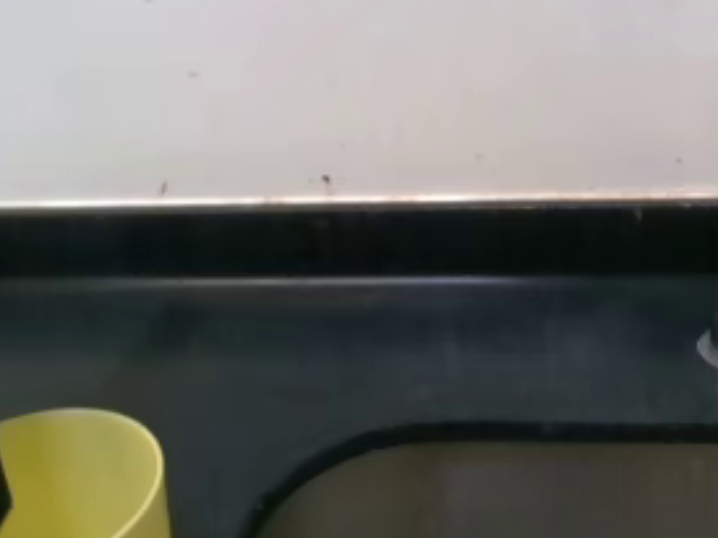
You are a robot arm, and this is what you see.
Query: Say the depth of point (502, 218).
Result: 49.7cm
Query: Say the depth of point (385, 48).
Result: 47.8cm
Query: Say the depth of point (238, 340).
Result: 47.6cm
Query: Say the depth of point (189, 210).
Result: 52.2cm
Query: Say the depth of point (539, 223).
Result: 49.6cm
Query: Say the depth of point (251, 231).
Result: 51.9cm
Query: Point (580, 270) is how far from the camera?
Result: 50.4cm
